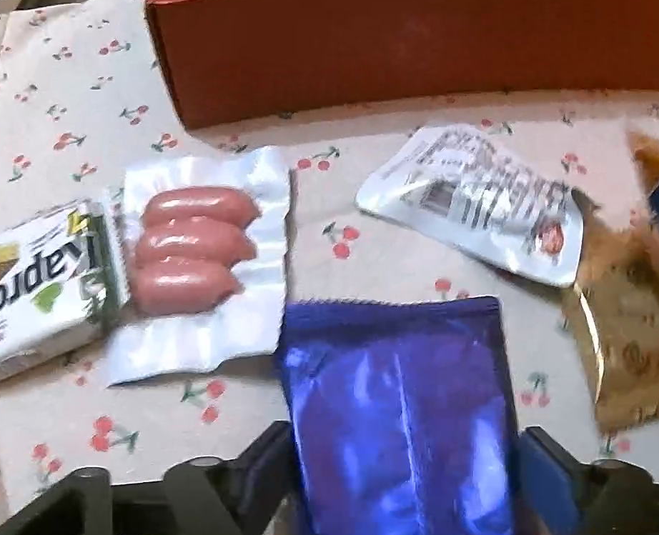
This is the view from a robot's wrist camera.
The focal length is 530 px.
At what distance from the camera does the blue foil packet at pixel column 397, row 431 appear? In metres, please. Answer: 0.142 m
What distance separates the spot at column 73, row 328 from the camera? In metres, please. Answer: 0.172 m
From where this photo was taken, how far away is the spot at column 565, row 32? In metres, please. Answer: 0.216 m
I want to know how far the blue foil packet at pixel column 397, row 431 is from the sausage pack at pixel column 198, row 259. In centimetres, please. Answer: 9.2 cm
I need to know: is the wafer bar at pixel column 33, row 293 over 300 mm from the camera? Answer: no
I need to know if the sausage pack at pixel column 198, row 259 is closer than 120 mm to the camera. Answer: no
